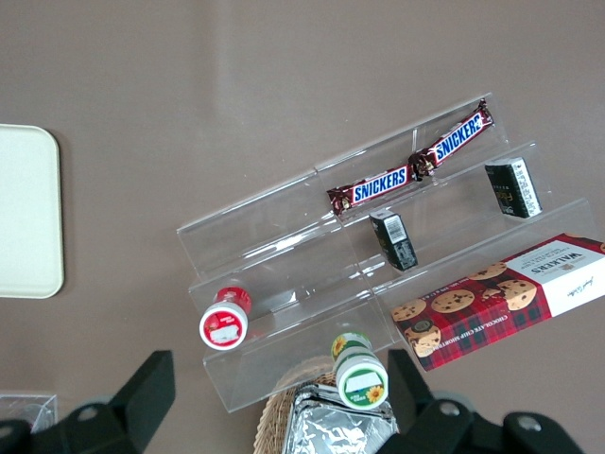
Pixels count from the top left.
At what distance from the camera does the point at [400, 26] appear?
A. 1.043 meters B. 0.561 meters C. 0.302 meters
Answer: B. 0.561 meters
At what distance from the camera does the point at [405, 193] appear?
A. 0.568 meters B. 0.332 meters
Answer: A. 0.568 meters
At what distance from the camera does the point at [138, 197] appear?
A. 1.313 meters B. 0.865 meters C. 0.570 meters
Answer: C. 0.570 meters
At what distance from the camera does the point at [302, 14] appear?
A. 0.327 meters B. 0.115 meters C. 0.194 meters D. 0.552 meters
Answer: D. 0.552 meters
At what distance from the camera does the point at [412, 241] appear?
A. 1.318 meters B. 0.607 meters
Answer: B. 0.607 meters
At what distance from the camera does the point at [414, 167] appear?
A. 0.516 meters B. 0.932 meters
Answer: A. 0.516 meters
